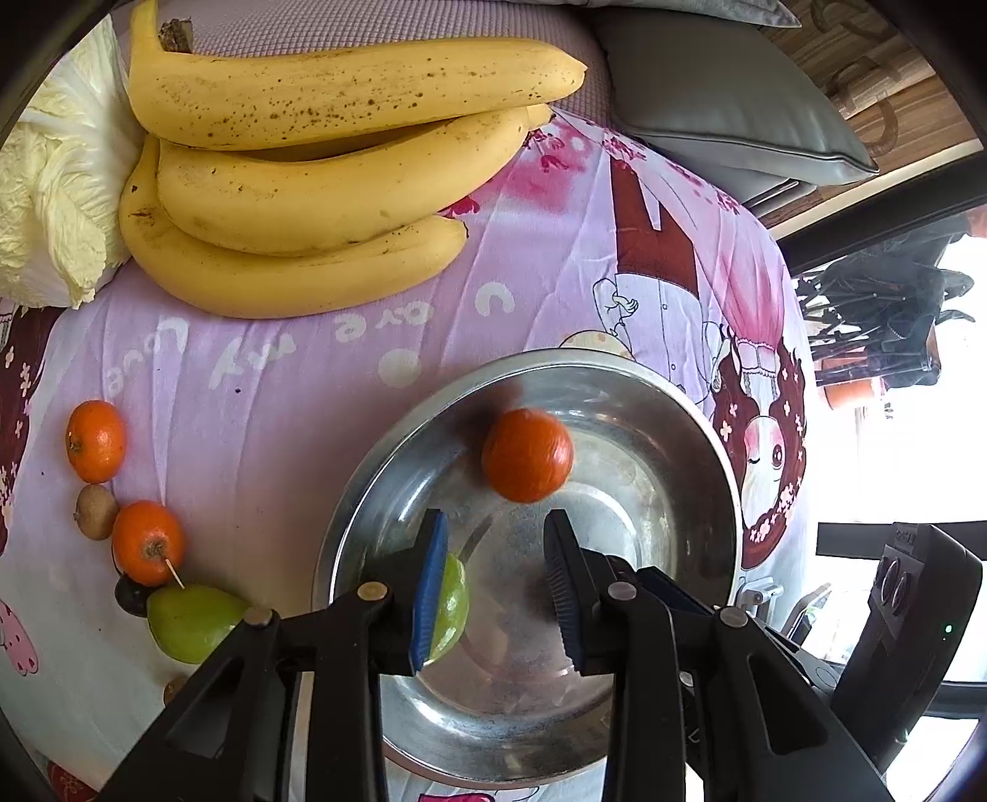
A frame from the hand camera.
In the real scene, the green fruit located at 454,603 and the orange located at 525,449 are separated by 6.9 cm, point to point.
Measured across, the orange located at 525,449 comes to 3.9 cm.
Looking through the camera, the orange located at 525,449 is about 15.4 cm away.
